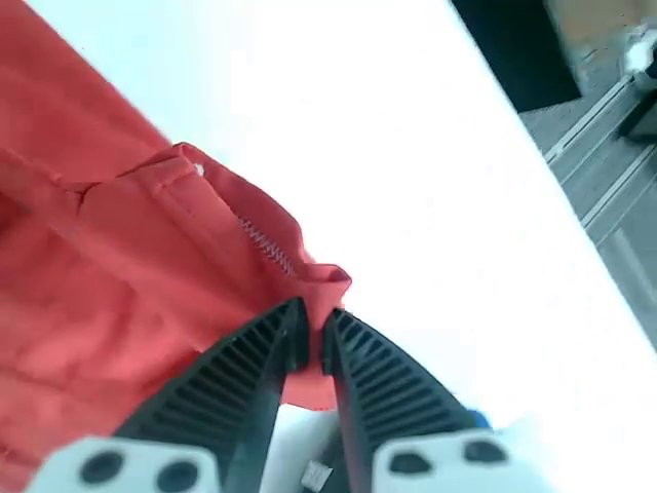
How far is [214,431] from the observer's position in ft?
0.273

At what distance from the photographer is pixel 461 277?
0.342m

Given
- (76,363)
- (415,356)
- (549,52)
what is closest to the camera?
(76,363)

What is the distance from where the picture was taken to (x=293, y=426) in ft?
0.962

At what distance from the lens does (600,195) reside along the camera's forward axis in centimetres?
140.0

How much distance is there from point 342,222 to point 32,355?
0.187 meters

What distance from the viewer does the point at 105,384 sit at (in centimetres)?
24.9

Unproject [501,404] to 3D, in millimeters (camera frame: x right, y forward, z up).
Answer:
(124, 356, -121)

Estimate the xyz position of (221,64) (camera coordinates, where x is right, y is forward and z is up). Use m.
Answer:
(-0.070, 0.277, 0.109)

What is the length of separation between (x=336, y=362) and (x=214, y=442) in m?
0.042

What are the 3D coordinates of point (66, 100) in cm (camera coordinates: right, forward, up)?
(-12.9, 22.0, 6.9)

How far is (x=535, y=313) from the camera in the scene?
1.211 ft

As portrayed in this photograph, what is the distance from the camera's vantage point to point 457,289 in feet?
1.119

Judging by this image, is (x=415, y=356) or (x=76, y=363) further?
(x=415, y=356)

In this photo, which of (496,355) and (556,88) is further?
(556,88)

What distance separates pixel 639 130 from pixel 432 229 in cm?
143.2

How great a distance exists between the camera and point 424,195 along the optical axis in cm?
33.0

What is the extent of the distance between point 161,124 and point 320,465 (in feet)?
0.733

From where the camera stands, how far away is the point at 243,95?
0.282 metres

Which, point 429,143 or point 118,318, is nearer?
point 118,318

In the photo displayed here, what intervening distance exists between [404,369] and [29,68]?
0.223 meters

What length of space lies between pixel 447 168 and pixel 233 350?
0.868ft

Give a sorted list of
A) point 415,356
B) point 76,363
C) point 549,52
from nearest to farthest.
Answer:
point 76,363 → point 415,356 → point 549,52
